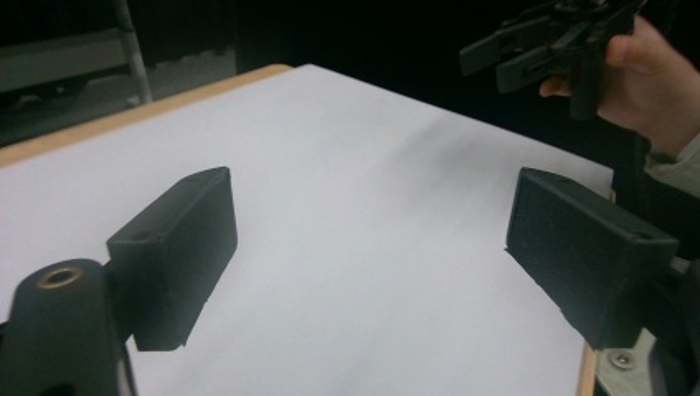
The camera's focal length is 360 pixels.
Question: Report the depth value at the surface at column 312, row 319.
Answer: approximately 0.25 meters

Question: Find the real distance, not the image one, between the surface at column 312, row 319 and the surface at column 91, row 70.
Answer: approximately 1.80 meters

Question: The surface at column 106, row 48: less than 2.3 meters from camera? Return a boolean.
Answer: true

